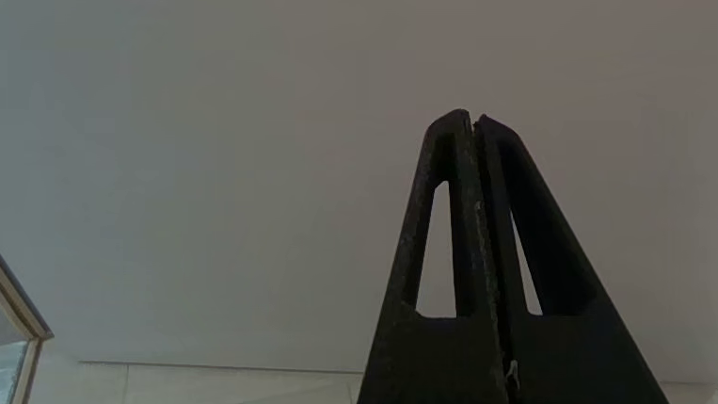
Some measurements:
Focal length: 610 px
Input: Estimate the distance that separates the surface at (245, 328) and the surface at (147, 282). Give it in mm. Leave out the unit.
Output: 140
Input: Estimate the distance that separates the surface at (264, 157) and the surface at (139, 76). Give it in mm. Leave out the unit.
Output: 138
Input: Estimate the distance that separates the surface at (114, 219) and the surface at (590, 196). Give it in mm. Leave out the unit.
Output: 524
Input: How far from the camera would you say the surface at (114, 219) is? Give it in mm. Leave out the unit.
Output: 715
